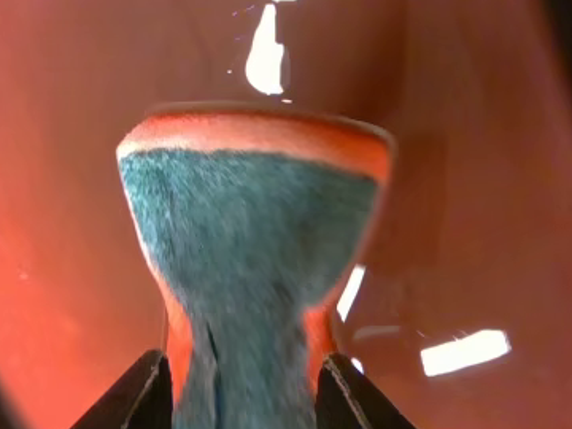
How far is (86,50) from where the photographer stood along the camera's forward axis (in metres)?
0.112

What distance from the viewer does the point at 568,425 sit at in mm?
135

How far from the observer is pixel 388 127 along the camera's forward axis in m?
0.113

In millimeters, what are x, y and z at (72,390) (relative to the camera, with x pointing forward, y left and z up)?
(144, 61, -50)

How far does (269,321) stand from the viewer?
0.092 metres

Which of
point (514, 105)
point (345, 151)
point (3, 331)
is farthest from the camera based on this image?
point (3, 331)

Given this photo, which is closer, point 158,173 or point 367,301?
point 158,173

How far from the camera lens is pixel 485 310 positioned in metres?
0.126

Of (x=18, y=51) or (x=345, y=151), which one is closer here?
(x=345, y=151)

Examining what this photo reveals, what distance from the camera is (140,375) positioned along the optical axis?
8.0 centimetres

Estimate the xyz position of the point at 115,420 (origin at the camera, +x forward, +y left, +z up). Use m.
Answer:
(0.066, 0.022, -0.026)

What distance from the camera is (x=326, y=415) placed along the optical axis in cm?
9.3

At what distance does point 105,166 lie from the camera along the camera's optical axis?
0.394ft

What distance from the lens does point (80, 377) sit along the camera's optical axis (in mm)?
142

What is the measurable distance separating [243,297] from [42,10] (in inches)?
3.10

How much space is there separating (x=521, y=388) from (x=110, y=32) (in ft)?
0.424

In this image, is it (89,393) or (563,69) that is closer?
(563,69)

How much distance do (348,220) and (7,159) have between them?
8.7 cm

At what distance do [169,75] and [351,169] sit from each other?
0.050 m

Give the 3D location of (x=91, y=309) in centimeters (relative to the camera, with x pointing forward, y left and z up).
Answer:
(13.4, 5.2, -2.5)

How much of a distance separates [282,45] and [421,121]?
0.034m

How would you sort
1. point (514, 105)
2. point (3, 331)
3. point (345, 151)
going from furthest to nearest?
point (3, 331), point (514, 105), point (345, 151)
